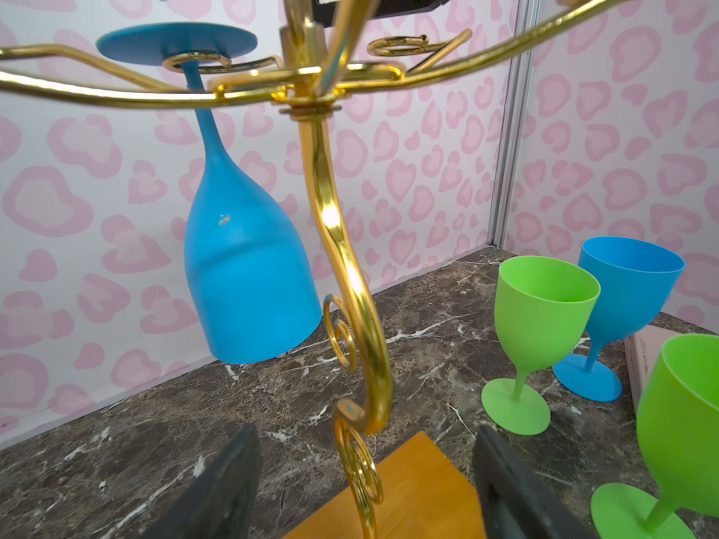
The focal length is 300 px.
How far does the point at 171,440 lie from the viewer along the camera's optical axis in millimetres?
355

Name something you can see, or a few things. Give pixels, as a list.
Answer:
- blue wine glass (244, 262)

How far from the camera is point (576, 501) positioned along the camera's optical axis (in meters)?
0.273

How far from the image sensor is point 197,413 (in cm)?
38.5

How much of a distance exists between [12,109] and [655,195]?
0.890 meters

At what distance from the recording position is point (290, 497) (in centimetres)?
29.4

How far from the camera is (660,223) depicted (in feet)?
1.712

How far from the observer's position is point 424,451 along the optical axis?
0.306m

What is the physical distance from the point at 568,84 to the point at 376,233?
459 mm

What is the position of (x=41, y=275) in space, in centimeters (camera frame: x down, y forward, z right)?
(0.6, 35.8, -37.2)

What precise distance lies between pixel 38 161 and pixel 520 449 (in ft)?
1.932

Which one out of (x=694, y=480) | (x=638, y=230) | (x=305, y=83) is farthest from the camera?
(x=638, y=230)

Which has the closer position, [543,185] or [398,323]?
[398,323]

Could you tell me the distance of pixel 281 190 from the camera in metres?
0.473

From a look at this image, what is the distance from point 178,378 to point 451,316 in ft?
1.408

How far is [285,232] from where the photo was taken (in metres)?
0.177

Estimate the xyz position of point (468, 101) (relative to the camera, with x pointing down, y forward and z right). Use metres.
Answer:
(-0.318, 0.606, 0.219)
